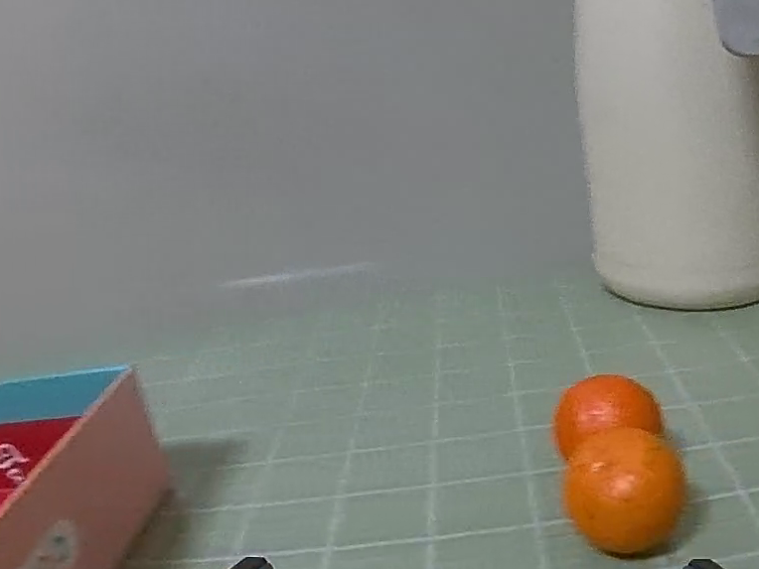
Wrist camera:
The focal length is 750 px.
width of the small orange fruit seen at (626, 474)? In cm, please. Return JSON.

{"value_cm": 3.8}

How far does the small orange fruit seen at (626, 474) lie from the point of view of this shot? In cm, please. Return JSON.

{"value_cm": 22.5}

